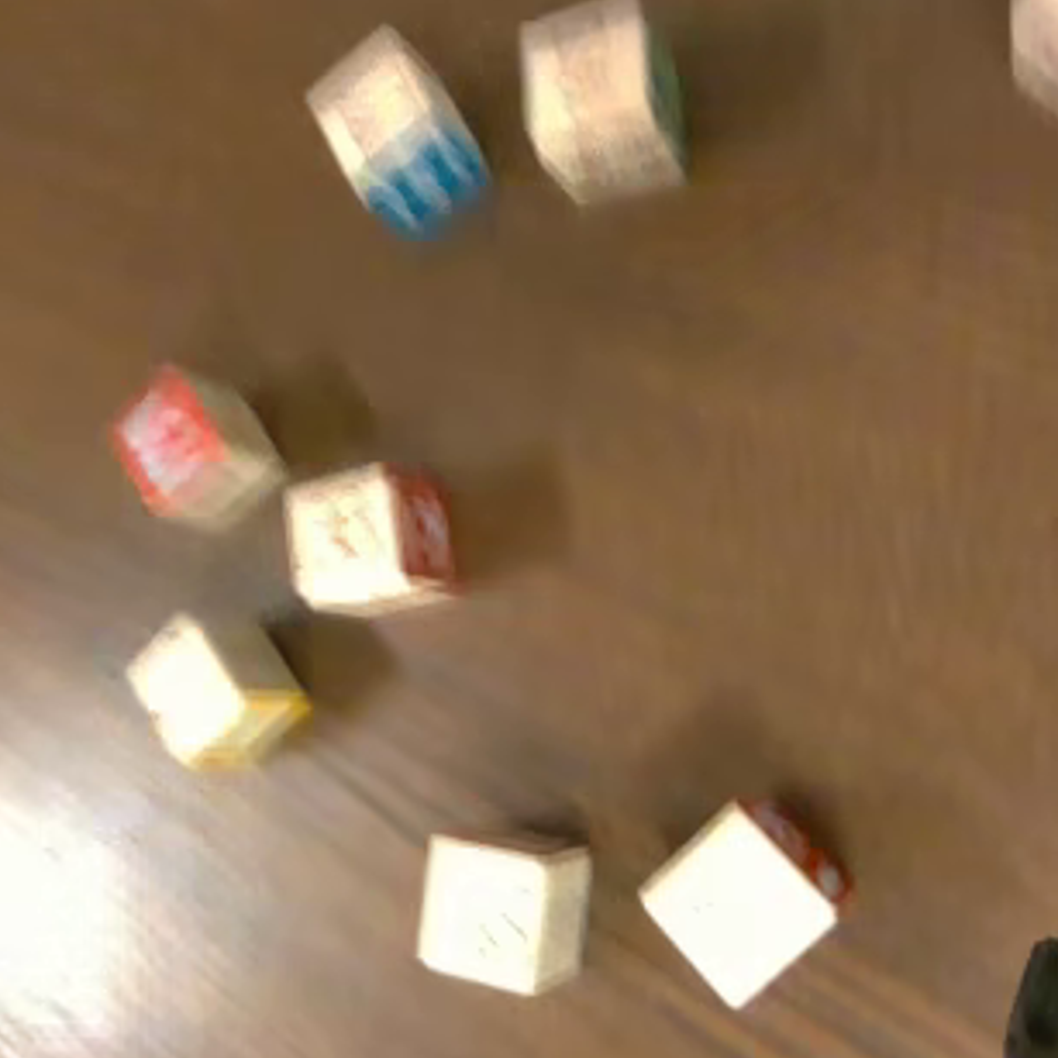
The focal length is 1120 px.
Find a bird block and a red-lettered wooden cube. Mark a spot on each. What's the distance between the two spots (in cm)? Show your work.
Bird block: at (749, 894), depth ≈ 23.1 cm
Red-lettered wooden cube: at (191, 442), depth ≈ 31.3 cm
Offset in the image plane ≈ 17.1 cm
Depth offset = 31.3 - 23.1 = 8.2 cm
Distance = sqrt(offset in the image plane^2 + depth offset^2) = sqrt(17.1^2 + 8.2^2) = 19.0 cm
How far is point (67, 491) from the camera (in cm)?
37.6
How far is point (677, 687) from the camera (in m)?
0.274
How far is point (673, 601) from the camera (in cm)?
27.7
